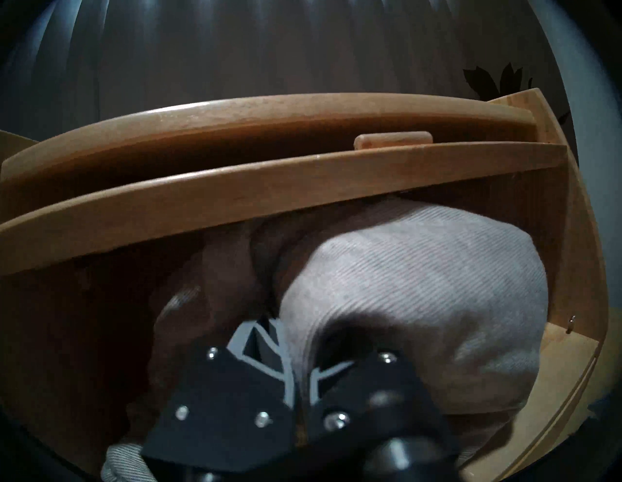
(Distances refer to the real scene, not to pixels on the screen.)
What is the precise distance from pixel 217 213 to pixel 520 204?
0.27 metres

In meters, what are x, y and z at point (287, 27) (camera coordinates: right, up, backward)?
(-0.082, 0.883, -0.858)

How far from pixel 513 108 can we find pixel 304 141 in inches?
7.08

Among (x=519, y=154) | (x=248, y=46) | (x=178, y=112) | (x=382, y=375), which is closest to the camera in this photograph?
(x=382, y=375)

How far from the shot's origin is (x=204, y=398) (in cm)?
6.0

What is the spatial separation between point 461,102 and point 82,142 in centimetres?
20.6

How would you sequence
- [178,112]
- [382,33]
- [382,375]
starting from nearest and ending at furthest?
[382,375]
[178,112]
[382,33]

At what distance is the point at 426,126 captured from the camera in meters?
0.13

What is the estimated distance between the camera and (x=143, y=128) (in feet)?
0.28

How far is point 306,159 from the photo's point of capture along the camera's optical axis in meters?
0.07

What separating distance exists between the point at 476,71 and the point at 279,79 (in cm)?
84.5

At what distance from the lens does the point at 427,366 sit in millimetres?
82

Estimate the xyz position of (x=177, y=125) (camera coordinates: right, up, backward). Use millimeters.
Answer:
(-54, 47, -90)

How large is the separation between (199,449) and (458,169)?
5.23 inches

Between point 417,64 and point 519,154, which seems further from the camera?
point 417,64

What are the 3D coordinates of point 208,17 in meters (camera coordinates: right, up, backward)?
(-0.394, 0.882, -0.761)

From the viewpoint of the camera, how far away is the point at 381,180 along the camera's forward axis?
8.6 centimetres

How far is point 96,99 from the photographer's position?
66.4 cm

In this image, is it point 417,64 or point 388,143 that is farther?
point 417,64

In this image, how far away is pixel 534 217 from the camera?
0.19 meters

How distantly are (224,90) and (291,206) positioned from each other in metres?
0.96

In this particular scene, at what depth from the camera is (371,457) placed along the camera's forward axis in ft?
0.14

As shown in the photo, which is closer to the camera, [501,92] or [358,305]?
[358,305]
